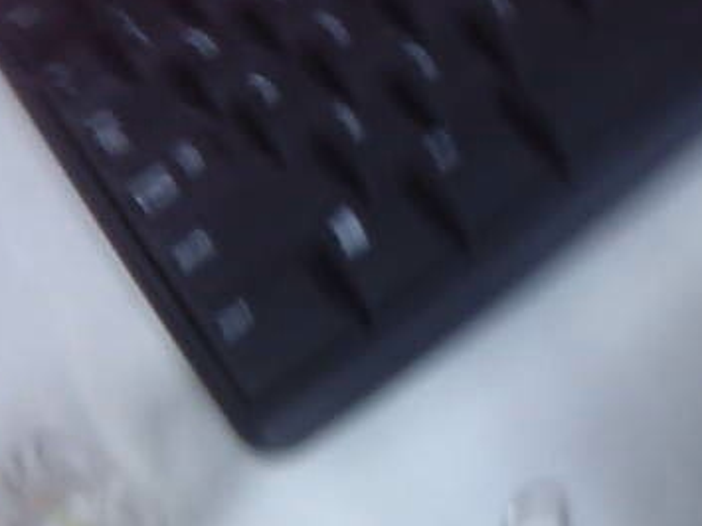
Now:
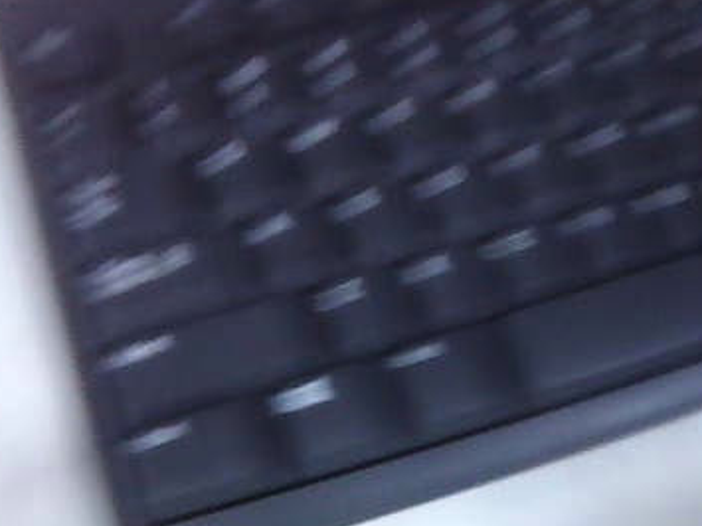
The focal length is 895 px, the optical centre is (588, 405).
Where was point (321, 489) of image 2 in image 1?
[389, 324]
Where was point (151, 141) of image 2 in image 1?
[133, 64]
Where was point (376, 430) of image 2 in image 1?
[418, 247]
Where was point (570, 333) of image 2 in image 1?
[578, 75]
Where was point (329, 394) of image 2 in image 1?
[362, 230]
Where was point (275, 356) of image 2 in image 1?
[304, 215]
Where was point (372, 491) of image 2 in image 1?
[438, 310]
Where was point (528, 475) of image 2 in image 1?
[599, 249]
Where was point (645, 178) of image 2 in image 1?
out of view
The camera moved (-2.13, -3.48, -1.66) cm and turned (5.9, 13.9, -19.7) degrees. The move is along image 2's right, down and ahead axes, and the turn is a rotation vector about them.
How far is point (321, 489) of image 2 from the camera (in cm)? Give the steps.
In image 1: (389, 324)
Lens distortion: small
With the camera's turn undone = (389, 324) rotated by (-5.9, -13.9, 19.7) degrees = (178, 306)
Shift in y = 306 − 489 = -183 px
Pixels from centre = 306 − 405 = -99 px
Depth = (focal length × move down − pixels from centre × move ahead) / shift = (895 × (-3.48) − (-99) × (-1.66)) / (-183) = (-3114.6 − 164.34) / (-183) = -3278.94 / (-183) = 17.9 cm
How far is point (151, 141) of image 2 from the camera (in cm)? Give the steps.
In image 1: (133, 64)
Lens distortion: small
With the camera's turn undone = (133, 64) rotated by (-5.9, -13.9, 19.7) degrees = (3, -62)
Shift in y = -62 − 141 = -203 px
Pixels from centre = -62 − 405 = -467 px
Depth = (focal length × move down − pixels from centre × move ahead) / shift = (895 × (-3.48) − (-467) × (-1.66)) / (-203) = (-3114.6 − 775.22) / (-203) = -3889.82 / (-203) = 19.2 cm
